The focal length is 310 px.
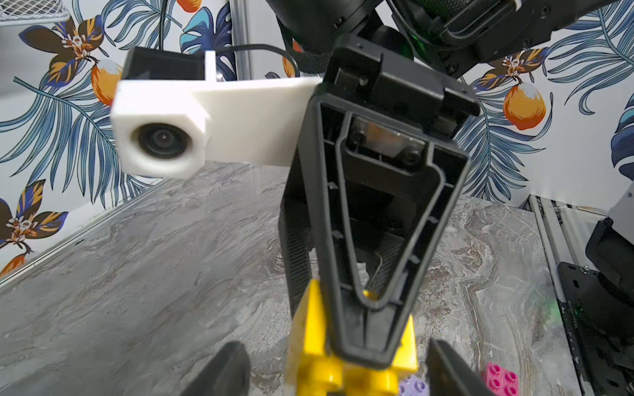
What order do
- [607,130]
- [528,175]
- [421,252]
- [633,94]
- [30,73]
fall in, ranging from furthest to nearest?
[528,175] → [607,130] → [633,94] → [30,73] → [421,252]

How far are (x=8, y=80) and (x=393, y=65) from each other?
562 millimetres

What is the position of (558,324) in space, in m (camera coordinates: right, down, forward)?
(0.335, 0.163, 0.407)

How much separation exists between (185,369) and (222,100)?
1.075ft

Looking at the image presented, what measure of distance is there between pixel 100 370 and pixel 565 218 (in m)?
0.790

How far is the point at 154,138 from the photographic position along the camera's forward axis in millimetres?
138

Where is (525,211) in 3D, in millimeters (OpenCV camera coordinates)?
(439, 25, 614)

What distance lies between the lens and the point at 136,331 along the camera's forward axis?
1.294 ft

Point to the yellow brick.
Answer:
(317, 352)

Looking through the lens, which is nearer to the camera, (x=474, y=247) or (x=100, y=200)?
(x=474, y=247)

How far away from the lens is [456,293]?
44.5 centimetres

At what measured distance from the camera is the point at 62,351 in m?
0.374

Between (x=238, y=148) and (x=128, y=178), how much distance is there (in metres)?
0.597

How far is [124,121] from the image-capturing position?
127 mm

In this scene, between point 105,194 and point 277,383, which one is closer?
point 277,383

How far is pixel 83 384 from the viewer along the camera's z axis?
1.134 feet

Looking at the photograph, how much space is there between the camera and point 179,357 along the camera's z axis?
0.368m

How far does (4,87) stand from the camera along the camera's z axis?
0.443 meters
